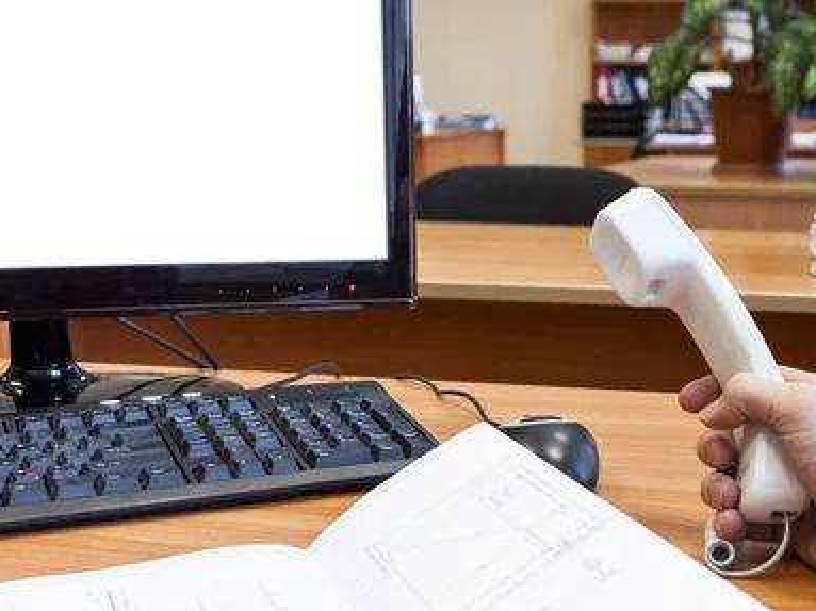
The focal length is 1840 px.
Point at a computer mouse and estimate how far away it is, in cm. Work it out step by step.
Pixel: (559, 446)
Opposite edges: (501, 424), (599, 469)
Apparent size = √((599 - 501)² + (469 - 424)²) = 108 px
Actual size ≈ 8.7 cm
Depth = focal length × actual size / apparent size = 1840 × 8.7 / 108 = 148.2 cm
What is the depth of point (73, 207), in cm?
158.5
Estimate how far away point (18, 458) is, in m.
1.46
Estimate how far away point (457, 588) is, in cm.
124.4
